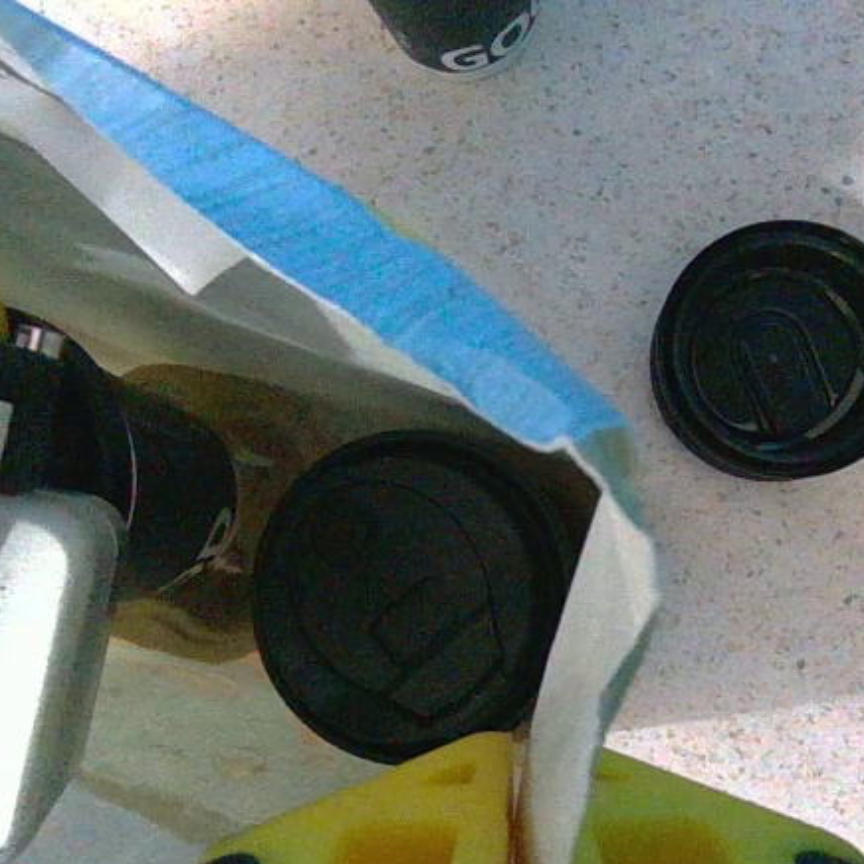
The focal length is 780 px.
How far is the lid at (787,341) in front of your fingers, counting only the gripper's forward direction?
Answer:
That'd be 20.9 cm.
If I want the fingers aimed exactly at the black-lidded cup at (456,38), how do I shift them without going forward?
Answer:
It needs 2.3 cm left and 9.4 cm up.
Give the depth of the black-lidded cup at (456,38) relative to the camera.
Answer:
Estimated at 28.9 cm.
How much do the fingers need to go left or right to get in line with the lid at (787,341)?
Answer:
About 9.9 cm right, I think.
